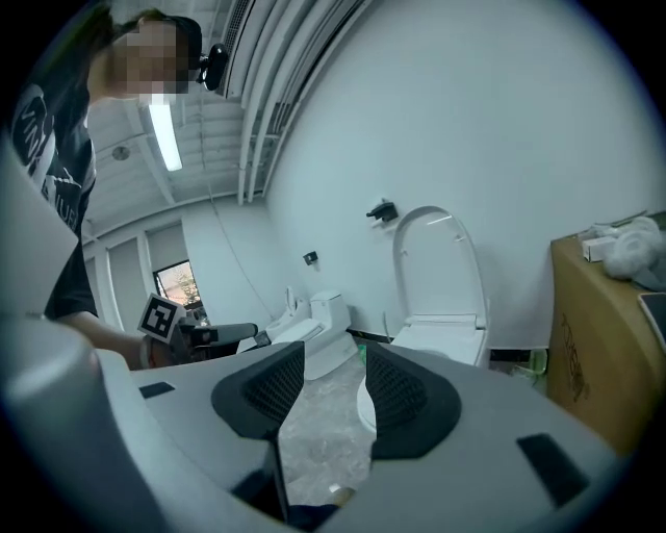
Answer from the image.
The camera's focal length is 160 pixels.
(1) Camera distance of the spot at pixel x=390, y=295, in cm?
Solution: 116 cm from the camera.
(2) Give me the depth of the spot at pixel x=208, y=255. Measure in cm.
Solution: Roughly 212 cm from the viewpoint.
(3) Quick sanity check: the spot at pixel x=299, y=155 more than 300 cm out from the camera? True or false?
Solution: false
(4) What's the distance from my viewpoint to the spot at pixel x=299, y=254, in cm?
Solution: Maybe 222 cm.
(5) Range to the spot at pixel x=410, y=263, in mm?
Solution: Estimated at 724 mm.
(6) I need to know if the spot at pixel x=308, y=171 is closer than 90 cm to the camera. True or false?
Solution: false
